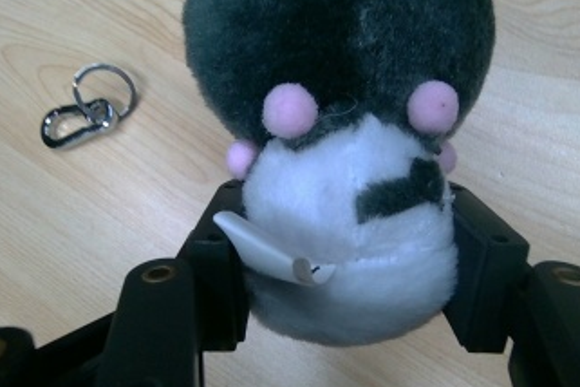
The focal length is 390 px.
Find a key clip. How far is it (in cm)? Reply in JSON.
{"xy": [98, 111], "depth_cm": 20.6}
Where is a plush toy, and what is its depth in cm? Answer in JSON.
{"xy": [336, 62], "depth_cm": 7.0}
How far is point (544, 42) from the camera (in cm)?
17.9
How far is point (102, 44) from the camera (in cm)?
21.9
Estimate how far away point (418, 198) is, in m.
0.075
